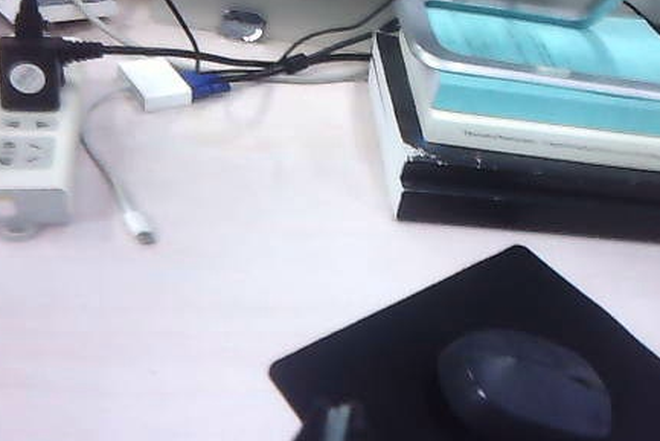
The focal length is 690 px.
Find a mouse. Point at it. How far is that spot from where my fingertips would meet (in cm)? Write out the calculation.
Where the fingertips would meet: at (337, 415), depth ≈ 9.5 cm
Mouse: at (523, 383), depth ≈ 36.0 cm
Forward = object depth − fingertip depth = 36.0 − 9.5 = 26.5 cm
Right of the fingertips ≈ 7.1 cm
Down from the fingertips ≈ 9.0 cm
Distance = √(forward² + right² + down²) = √(26.5² + 7.1² + 9.0²) = 28.9 cm
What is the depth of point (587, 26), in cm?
64.2
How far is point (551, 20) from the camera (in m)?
0.634
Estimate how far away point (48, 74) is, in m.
0.454
